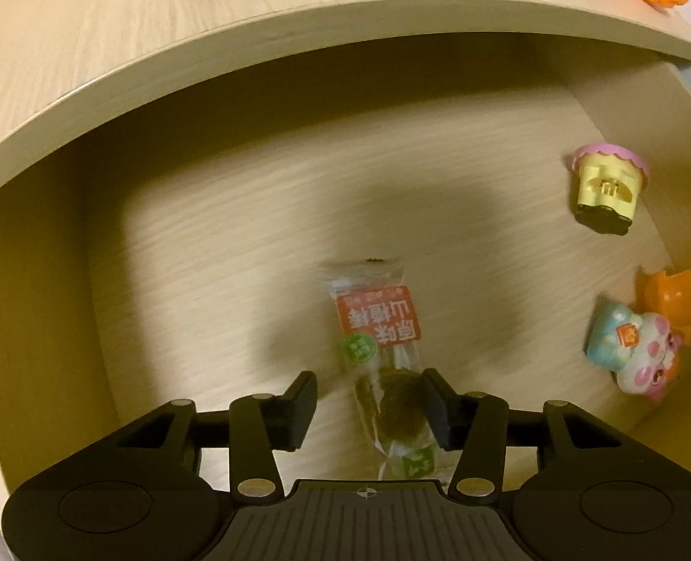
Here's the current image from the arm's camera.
nearer the camera, the surface at (305, 42) or the surface at (438, 299) - the surface at (305, 42)
viewer distance to the surface at (316, 502) - 5.6 cm
distance camera to the surface at (140, 253) - 17.6 cm
camera proximity the surface at (353, 50) vs the surface at (601, 148) - the surface at (601, 148)
